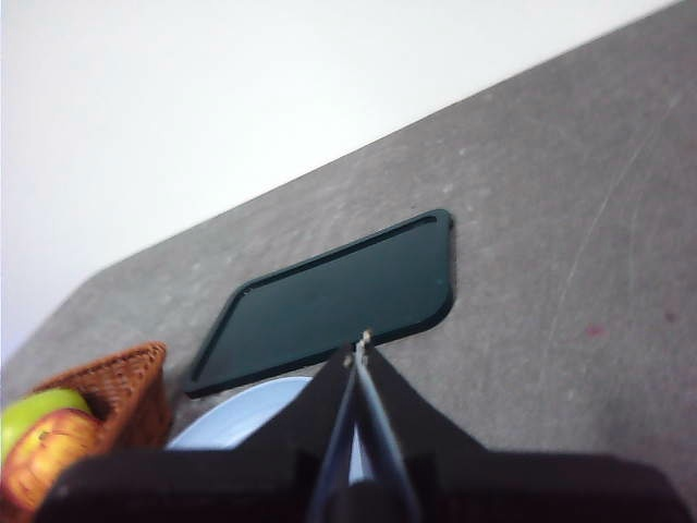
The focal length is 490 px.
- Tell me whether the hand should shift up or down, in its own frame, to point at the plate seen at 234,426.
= down
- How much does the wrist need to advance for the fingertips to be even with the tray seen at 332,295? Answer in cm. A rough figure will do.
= 30
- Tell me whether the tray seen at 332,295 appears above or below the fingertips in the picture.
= above
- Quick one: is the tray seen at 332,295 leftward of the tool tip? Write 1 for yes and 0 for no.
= 1
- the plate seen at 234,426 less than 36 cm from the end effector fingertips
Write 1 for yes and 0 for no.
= 1
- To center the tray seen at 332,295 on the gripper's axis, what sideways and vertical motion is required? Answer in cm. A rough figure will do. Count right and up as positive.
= [-2, -12]
